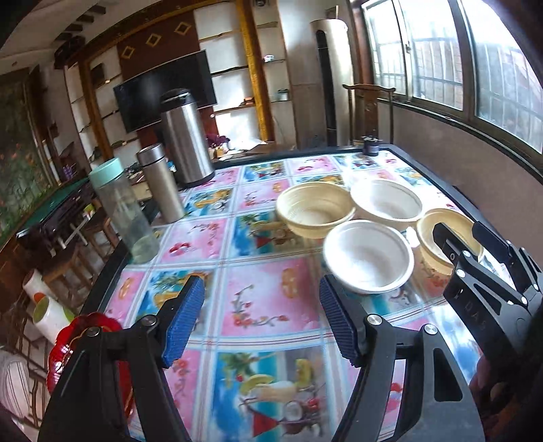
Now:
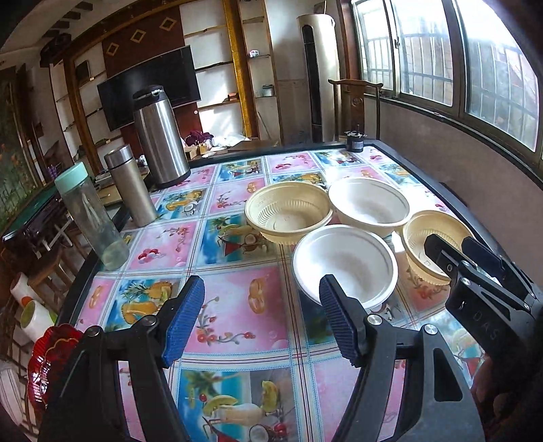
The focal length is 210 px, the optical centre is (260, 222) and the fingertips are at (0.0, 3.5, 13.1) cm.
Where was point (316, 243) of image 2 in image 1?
[341, 237]
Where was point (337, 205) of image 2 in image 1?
[358, 203]
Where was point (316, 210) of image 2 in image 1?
[338, 208]
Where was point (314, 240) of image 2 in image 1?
[339, 234]
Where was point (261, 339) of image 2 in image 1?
[294, 321]
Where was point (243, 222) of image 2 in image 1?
[272, 219]
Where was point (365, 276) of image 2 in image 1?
[385, 266]
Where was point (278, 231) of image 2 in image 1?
[307, 225]
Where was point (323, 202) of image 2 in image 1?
[345, 201]
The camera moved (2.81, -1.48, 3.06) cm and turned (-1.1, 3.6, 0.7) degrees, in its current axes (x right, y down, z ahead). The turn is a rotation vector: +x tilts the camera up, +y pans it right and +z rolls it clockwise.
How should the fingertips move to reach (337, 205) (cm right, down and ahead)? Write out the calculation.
Match in image 1: (358, 203)
Lens distortion: small
With the camera's turn undone = (358, 203) rotated by (1.1, -3.6, -0.7) degrees = (342, 198)
Parallax in y = 198 - 205 = -7 px, too small to triangulate
Estimated depth: about 29.7 cm
Right of the camera: about 11.4 cm
Down from the camera: about -2.5 cm
Offset = (right, down, depth) - fingertips = (11.4, -2.5, 29.7) - (0.0, 3.5, 13.1) = (11.4, -6.0, 16.6) cm
If I closed now, would that point be between the fingertips? no
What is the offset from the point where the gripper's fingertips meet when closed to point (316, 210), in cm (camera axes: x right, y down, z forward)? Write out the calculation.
Match in image 1: (338, 208)
Lens distortion: small
With the camera's turn undone = (338, 208) rotated by (1.1, -3.6, -0.7) degrees = (323, 203)
Parallax in x = 323 - 316 = 7 px, too small to triangulate
Estimated depth: about 36.3 cm
Right of the camera: about 9.9 cm
Down from the camera: about -2.2 cm
Offset = (right, down, depth) - fingertips = (9.9, -2.2, 36.3) - (0.0, 3.5, 13.1) = (9.9, -5.7, 23.2) cm
If I closed now, would that point be between the fingertips? no
